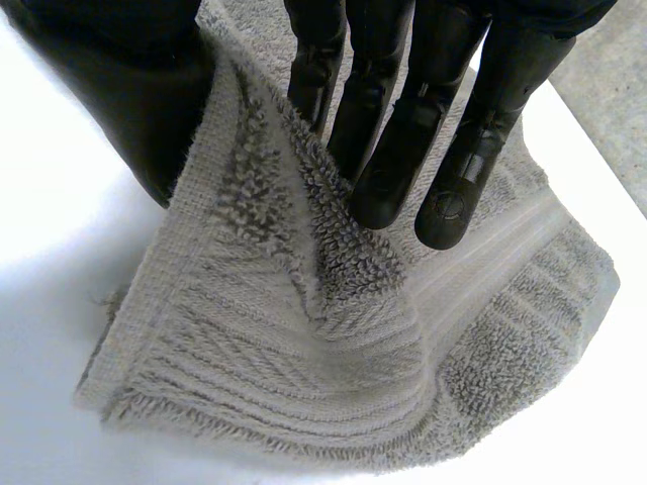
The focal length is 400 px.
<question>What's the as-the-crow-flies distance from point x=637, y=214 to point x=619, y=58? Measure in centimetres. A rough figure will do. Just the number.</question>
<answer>21</answer>
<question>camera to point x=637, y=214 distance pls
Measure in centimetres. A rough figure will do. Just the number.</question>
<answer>51</answer>
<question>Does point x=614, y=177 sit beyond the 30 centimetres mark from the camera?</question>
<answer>Yes</answer>
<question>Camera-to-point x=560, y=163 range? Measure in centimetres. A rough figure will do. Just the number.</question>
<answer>45</answer>
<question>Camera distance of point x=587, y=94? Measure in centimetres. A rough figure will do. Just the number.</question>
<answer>55</answer>
